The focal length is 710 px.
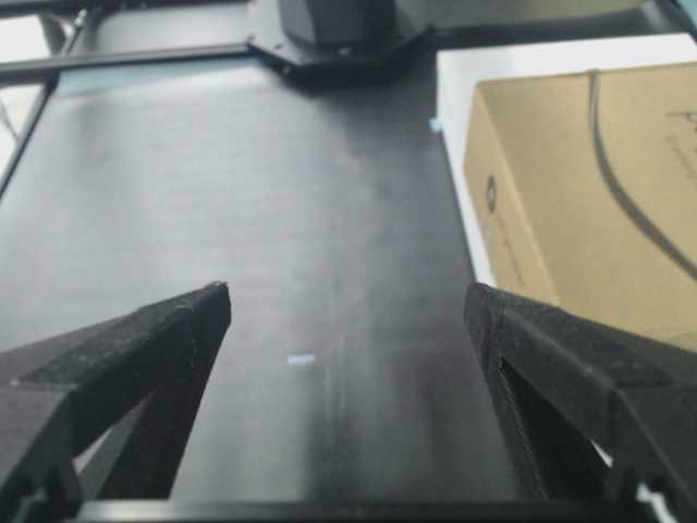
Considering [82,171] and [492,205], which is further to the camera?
[82,171]

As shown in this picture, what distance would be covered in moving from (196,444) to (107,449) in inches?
12.92

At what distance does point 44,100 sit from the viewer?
0.726 metres

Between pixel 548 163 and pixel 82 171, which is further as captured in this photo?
pixel 82 171

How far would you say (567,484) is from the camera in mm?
115

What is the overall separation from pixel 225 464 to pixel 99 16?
2.123 feet

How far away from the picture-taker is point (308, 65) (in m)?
0.707

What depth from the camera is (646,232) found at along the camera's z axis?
13.83 inches

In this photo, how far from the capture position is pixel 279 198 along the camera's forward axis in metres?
0.597

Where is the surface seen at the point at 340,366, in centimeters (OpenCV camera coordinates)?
(-0.3, 6.3, 47.2)

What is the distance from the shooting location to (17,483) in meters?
0.079

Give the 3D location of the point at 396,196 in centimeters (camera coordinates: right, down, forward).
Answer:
(4.4, -6.2, 59.1)

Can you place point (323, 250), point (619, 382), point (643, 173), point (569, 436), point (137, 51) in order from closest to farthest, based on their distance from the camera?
1. point (619, 382)
2. point (569, 436)
3. point (643, 173)
4. point (323, 250)
5. point (137, 51)

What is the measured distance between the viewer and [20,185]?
2.071 feet

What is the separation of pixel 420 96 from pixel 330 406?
14.35 inches

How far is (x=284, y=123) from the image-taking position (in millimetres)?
674

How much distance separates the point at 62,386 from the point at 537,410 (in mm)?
80
